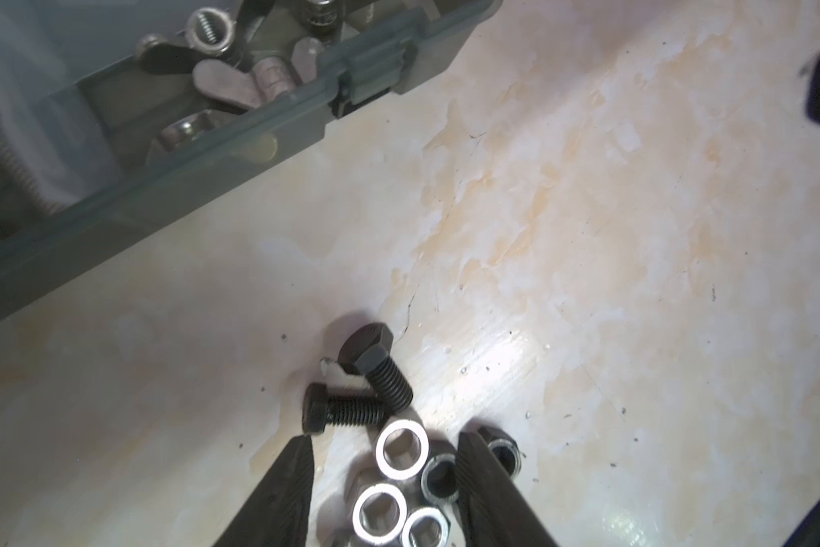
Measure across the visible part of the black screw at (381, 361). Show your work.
Physical span ≈ 3.3 cm
Edge pixels: (351, 335), (411, 387)
Apparent span = √((411 - 351)² + (387 - 335)²) = 79 px
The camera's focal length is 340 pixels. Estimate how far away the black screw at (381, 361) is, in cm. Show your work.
Depth = focal length · physical span / apparent span = 340 · 3.3 / 79 = 14.2 cm
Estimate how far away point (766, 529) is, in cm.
18.8
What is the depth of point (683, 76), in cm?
18.7
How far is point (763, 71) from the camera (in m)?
0.20
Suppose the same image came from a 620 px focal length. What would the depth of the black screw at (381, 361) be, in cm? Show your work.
Depth = focal length · physical span / apparent span = 620 · 3.3 / 79 = 25.9 cm
